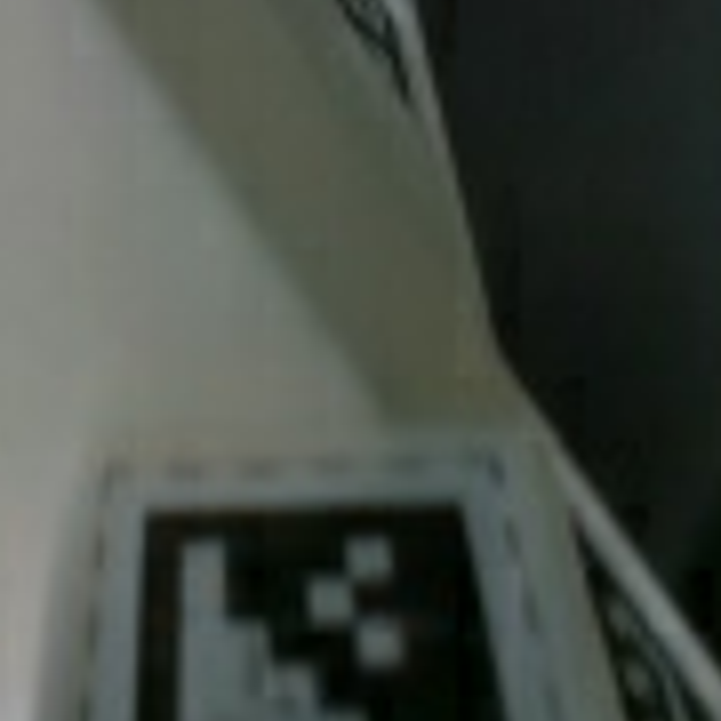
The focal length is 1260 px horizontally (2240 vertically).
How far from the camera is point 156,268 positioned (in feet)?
0.26

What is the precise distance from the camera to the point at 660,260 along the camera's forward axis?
18.9 centimetres

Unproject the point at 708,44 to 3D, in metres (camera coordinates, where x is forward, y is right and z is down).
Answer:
(0.181, 0.048, -0.025)

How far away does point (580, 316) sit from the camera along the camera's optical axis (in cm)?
19.0

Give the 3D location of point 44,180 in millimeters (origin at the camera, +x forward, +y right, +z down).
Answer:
(78, -20, -6)

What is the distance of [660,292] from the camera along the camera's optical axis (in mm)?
190

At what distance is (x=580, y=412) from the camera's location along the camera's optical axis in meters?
0.19

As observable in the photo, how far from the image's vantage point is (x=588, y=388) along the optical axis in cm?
19.3

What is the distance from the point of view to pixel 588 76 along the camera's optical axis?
18.1cm

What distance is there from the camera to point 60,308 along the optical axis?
0.08 metres

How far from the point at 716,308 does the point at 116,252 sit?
0.13m

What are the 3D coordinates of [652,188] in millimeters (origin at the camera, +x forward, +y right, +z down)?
(186, 41, -14)

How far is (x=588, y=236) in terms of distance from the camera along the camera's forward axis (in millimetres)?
187
